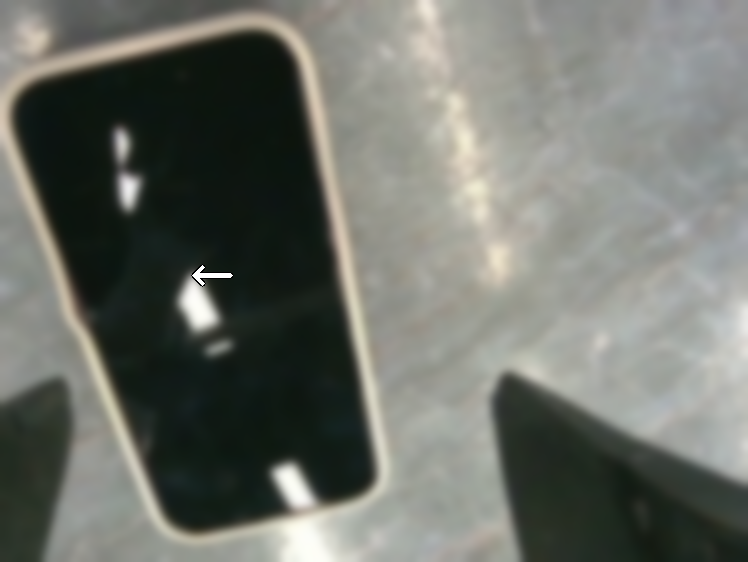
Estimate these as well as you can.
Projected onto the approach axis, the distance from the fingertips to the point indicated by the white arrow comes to five centimetres.
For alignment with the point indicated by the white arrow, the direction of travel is left.
